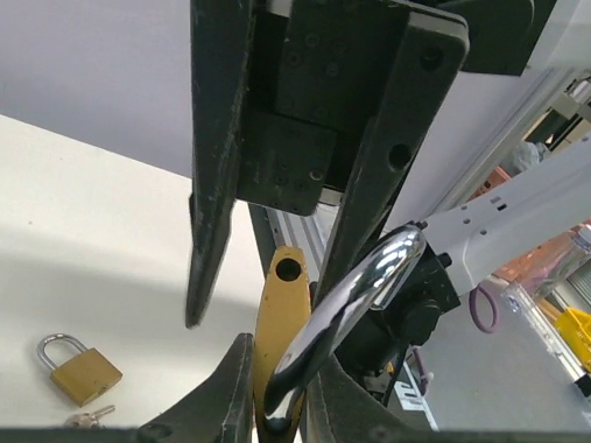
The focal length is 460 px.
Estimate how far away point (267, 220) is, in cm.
64.8
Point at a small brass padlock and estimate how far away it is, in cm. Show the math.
Position in the image: (85, 377)
Edge pixels: (56, 384), (92, 348)
Apparent span = sqrt((92 - 56)^2 + (384 - 348)^2) = 51 px
True span: about 3.4 cm
Depth = focal length * true span / apparent span = 460 * 3.4 / 51 = 30.7 cm
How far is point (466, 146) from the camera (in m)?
0.72
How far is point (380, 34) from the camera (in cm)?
15.2
